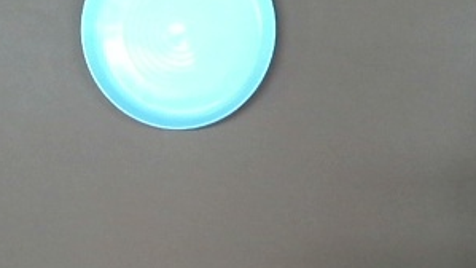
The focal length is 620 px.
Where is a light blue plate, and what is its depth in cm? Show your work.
Position in the image: (180, 26)
Edge pixels: (81, 29), (274, 29)
Size in the image = 274 − 81 = 193 px
Real size ≈ 18.4 cm
Depth = focal length × real size ÷ size in the image = 620 × 18.4 ÷ 193 = 59.1 cm
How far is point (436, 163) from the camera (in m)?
0.601
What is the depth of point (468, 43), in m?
0.585
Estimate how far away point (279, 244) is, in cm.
62.1
